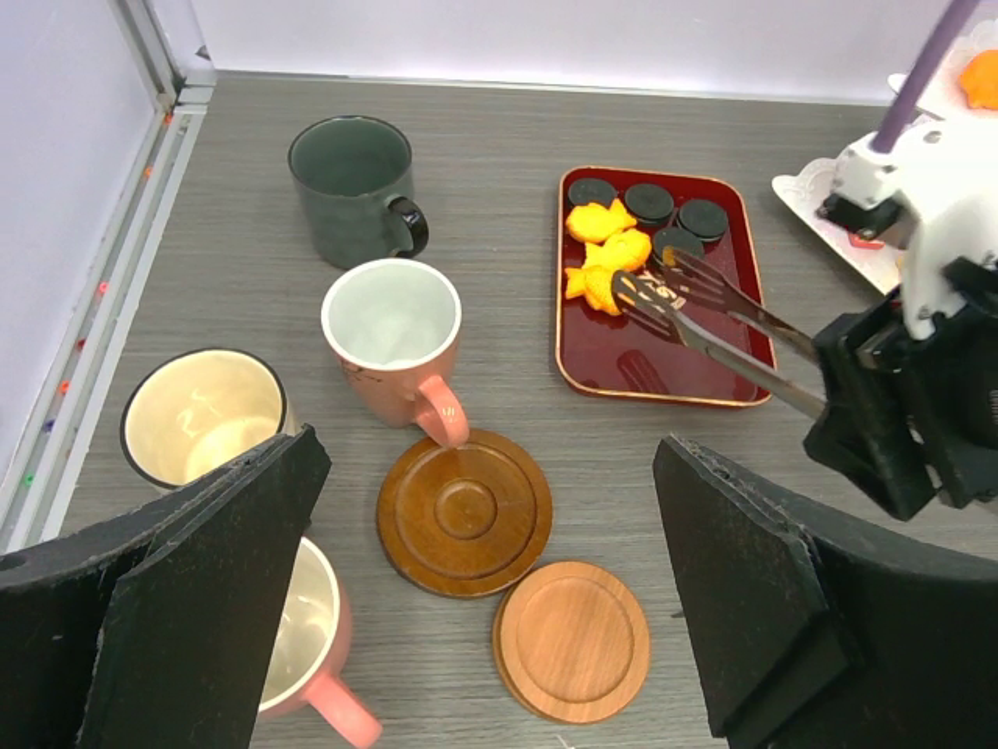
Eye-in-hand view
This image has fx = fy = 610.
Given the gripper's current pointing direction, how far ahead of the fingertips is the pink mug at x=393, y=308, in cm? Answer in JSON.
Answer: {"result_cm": 21.3}
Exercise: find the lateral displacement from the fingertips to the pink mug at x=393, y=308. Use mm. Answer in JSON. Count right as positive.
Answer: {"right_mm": -65}
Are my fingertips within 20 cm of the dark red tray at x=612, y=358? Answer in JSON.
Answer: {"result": false}
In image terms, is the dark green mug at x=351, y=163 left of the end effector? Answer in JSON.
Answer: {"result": true}
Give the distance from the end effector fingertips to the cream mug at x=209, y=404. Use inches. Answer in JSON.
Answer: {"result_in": 11.5}
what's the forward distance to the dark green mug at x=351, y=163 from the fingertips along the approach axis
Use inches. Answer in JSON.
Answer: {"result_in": 14.4}
